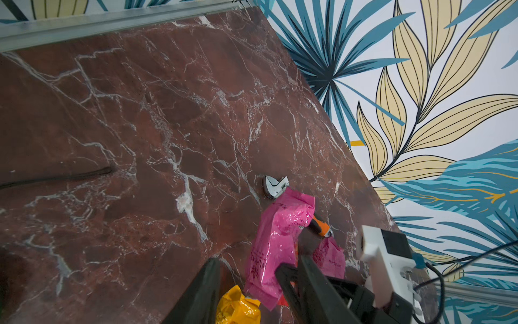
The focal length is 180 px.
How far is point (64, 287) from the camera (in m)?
0.16
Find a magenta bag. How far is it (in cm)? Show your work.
Pixel: (288, 215)
Endpoints: (254, 239), (294, 254)
Apparent size = sqrt((294 - 254)^2 + (254 - 239)^2) = 43 px
True size: about 4.9 cm
Distance = focal length * true size / apparent size = 180 * 4.9 / 43 = 20.5 cm
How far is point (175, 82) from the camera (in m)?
0.28
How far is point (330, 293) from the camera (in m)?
0.07
